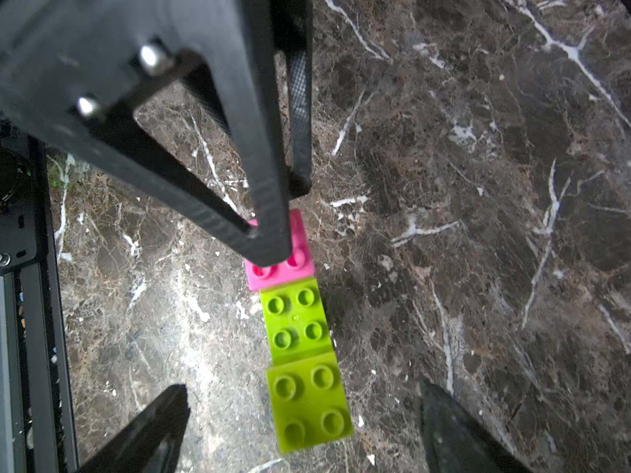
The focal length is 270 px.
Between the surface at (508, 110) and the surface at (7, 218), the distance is 56.5 centimeters.
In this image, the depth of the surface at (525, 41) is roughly 33.1 centimeters.
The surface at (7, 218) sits 27.2 centimeters from the camera.
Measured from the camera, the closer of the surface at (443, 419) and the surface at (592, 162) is the surface at (443, 419).
